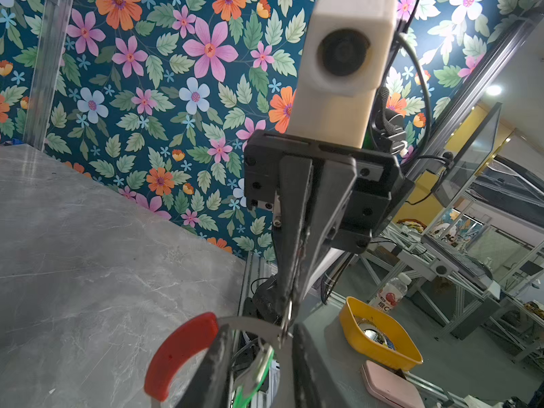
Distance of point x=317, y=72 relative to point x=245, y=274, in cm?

62.9

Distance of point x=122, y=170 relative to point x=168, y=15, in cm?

42.8

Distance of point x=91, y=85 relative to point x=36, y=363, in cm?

64.4

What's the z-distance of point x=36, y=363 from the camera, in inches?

11.3

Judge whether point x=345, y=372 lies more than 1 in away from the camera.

Yep

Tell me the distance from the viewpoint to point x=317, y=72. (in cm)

10.7

